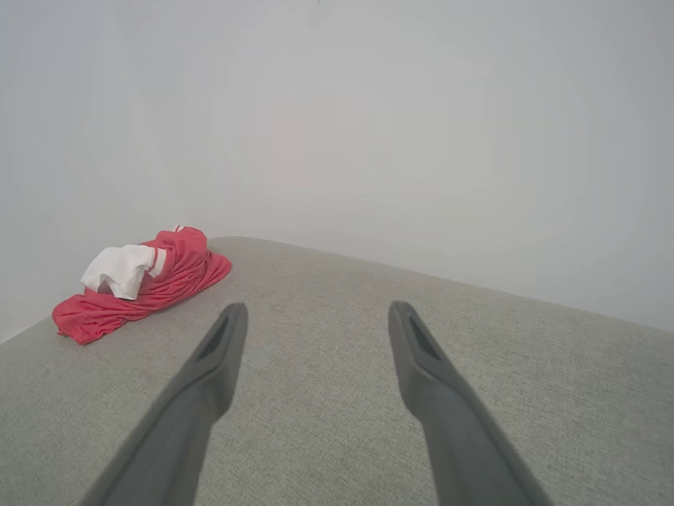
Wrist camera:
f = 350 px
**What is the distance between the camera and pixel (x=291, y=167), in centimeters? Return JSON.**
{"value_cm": 66.5}

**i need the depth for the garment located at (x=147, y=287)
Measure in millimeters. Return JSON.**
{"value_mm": 392}

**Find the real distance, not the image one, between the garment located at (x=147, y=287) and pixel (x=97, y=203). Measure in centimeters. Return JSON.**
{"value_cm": 63.7}

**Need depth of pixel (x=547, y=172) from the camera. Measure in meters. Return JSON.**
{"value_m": 0.451}

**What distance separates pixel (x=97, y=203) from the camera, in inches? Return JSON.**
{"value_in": 33.6}

